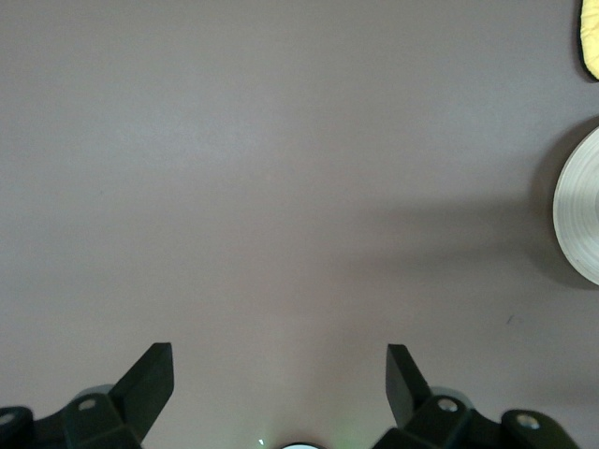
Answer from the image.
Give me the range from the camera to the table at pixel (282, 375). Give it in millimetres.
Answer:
The depth is 671 mm.
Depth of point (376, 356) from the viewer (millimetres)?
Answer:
661 mm or so.
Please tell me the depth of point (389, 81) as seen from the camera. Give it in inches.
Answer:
It's roughly 22.8 in from the lens.
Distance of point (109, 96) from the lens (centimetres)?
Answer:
About 59.4 cm from the camera.
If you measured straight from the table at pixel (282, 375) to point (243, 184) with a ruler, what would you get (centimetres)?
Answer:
approx 35.7 cm
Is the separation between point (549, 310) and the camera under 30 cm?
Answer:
No.
